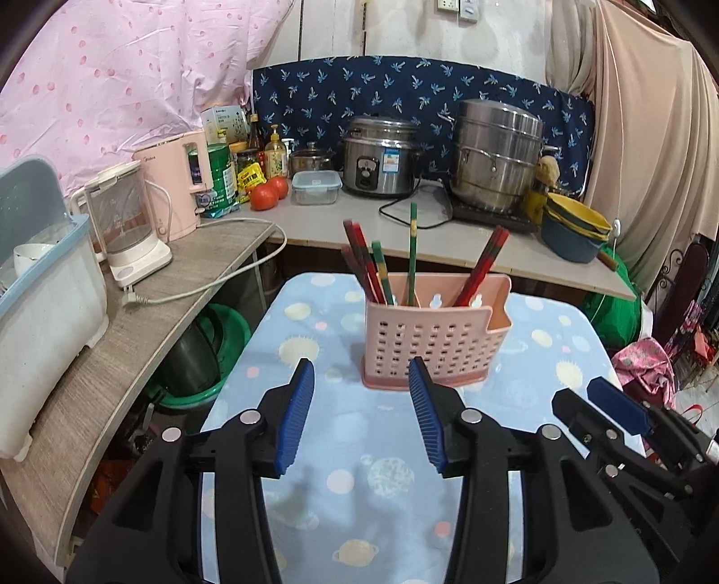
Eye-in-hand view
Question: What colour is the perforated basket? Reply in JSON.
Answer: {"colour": "pink"}

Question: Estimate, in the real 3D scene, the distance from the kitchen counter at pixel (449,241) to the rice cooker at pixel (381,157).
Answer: 0.33 m.

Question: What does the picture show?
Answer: Black robot grippers with blue fingertips face a table holding a basket of red and green sticks, with kitchen appliances on counters behind it.

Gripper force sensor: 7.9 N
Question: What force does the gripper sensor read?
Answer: 7.9 N

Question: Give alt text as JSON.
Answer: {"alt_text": "Robot grippers in front of a basket of sticks on a table in a cluttered kitchen"}

